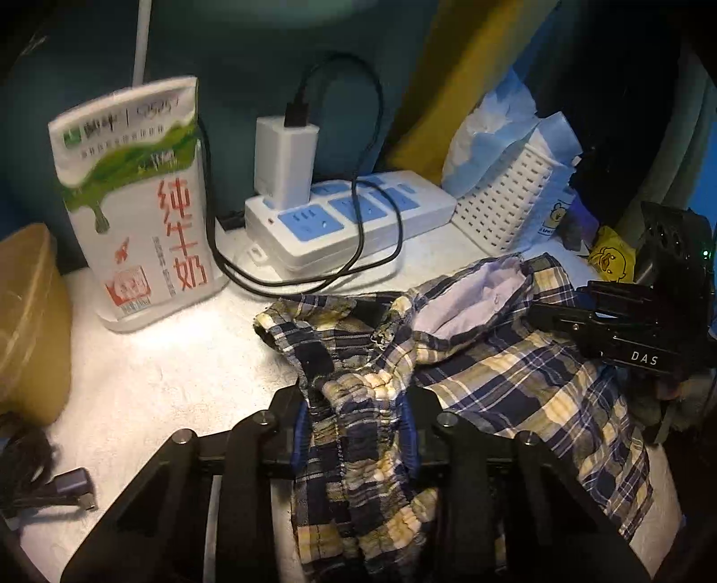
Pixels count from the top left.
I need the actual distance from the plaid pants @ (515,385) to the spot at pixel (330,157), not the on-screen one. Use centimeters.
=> About 19.2 centimeters
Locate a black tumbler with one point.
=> I can't find the black tumbler in this picture.
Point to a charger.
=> (284,161)
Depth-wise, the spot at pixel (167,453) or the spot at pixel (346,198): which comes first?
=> The spot at pixel (167,453)
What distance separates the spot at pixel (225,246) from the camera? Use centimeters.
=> About 15.8 centimeters
